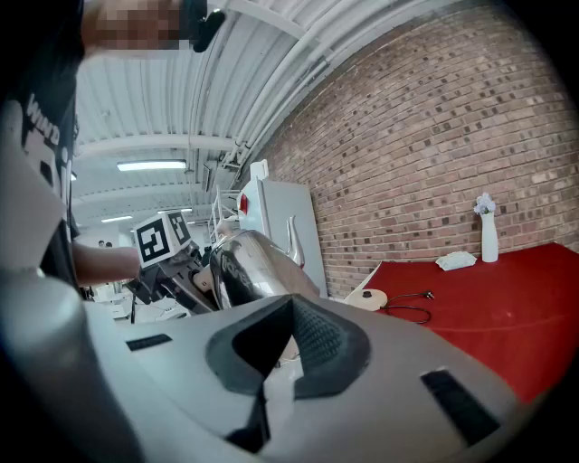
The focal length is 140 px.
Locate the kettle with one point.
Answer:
[254, 263]

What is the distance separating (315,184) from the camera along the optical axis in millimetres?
1279

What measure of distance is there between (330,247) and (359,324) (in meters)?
1.218

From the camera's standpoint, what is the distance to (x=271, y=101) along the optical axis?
3.925 feet

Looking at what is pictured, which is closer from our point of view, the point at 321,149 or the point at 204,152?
the point at 321,149

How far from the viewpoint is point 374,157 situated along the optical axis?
808mm

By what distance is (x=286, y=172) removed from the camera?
1605mm

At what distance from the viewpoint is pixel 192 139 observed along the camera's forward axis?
163.9cm

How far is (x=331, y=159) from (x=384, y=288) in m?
1.049

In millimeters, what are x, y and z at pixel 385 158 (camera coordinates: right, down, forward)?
(641, -468, 747)

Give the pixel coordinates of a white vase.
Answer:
(488,238)

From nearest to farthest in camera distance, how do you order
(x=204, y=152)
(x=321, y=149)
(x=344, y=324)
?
(x=344, y=324) < (x=321, y=149) < (x=204, y=152)

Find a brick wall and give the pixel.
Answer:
(434, 137)

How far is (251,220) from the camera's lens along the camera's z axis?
3.409 feet

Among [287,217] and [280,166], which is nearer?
[287,217]

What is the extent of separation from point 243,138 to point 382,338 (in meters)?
2.318

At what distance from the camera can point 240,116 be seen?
1642 mm

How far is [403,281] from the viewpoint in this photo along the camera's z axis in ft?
1.669

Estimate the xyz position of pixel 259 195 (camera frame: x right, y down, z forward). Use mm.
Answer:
(-217, -229, 930)

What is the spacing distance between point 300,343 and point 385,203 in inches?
39.12

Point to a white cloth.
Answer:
[454, 261]
